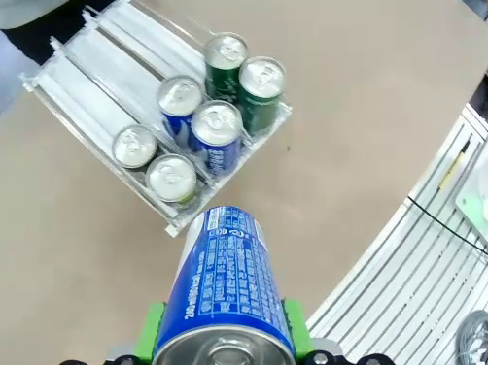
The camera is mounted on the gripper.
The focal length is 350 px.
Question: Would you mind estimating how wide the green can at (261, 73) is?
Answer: 0.046 m

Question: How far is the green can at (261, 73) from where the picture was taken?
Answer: 0.366 m

